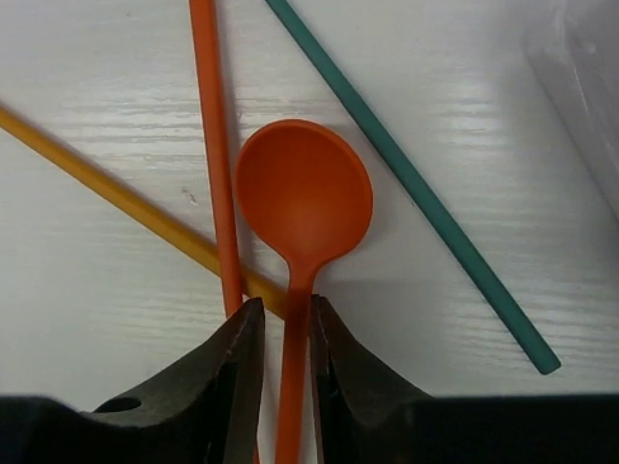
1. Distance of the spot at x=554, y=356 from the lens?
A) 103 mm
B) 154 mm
B)
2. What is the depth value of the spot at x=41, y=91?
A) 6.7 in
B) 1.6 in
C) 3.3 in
A)
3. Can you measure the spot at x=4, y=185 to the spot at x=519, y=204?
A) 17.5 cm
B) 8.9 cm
A)
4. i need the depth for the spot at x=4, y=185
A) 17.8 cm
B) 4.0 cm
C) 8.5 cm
A)
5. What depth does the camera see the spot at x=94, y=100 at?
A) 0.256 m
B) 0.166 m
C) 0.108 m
B)
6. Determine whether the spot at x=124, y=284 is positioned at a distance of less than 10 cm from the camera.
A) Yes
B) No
B)
